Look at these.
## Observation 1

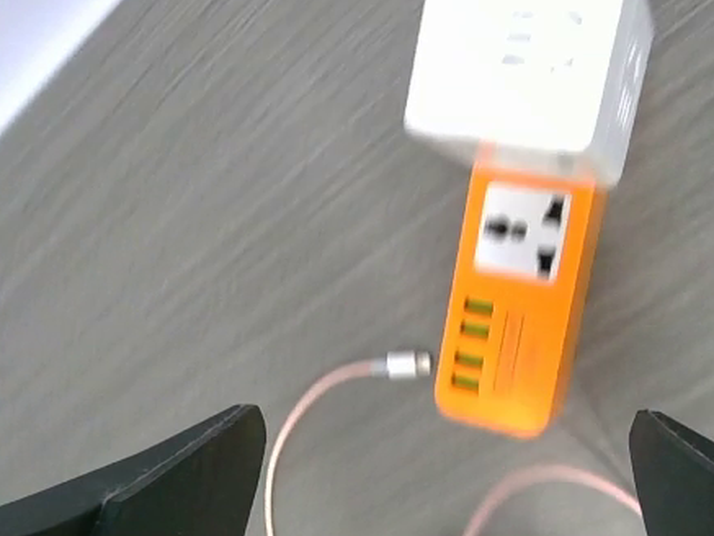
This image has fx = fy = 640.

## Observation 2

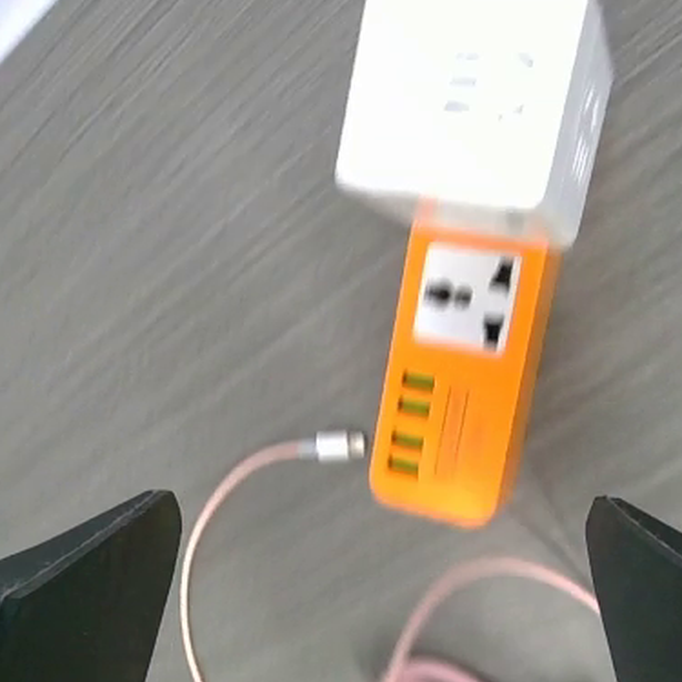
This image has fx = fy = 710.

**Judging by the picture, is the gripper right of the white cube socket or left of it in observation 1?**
Left.

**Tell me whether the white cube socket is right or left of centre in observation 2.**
Right.

